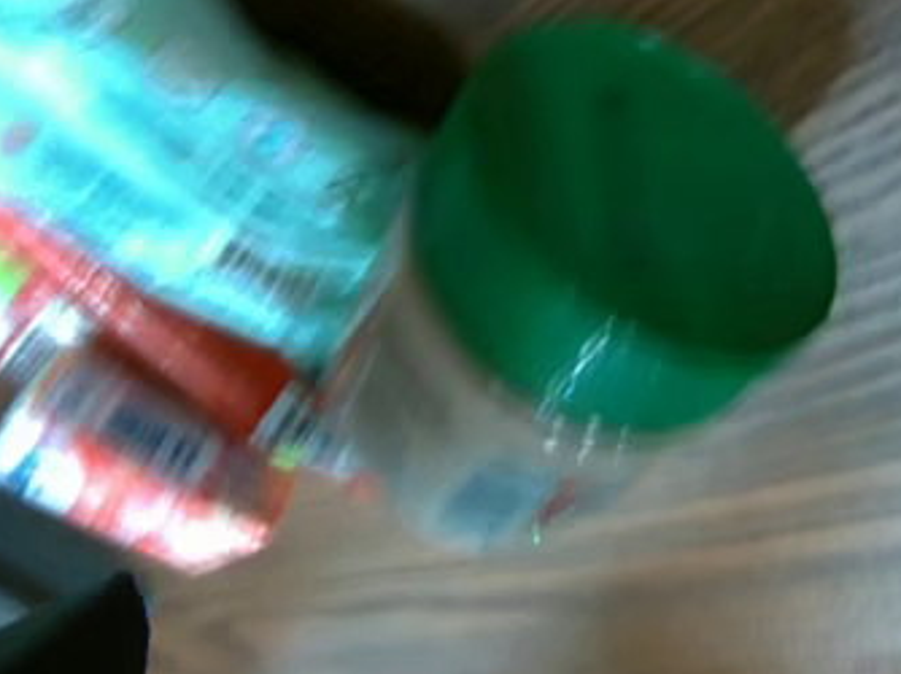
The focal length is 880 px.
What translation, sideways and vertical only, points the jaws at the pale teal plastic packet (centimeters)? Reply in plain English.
I'd say 9.3 centimetres left and 4.4 centimetres up.
